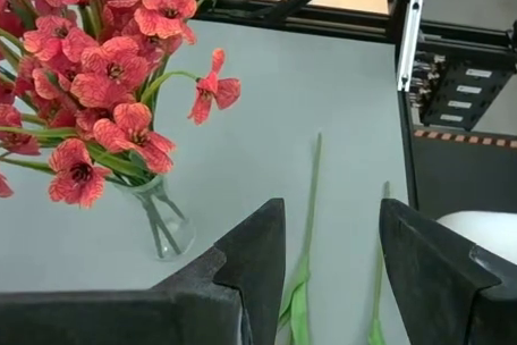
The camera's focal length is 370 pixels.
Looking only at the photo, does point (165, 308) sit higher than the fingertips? No.
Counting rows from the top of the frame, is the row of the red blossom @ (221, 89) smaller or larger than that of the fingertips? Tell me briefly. The row number is smaller for the red blossom @ (221, 89).
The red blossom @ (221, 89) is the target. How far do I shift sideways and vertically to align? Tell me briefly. Move 4.9 cm to the left and 2.4 cm up to align with the red blossom @ (221, 89).
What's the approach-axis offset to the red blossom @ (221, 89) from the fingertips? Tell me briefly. Around 8.3 cm forward.
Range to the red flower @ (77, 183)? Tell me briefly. Maybe 17.5 cm.
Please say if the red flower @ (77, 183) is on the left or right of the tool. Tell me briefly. Left, I think.
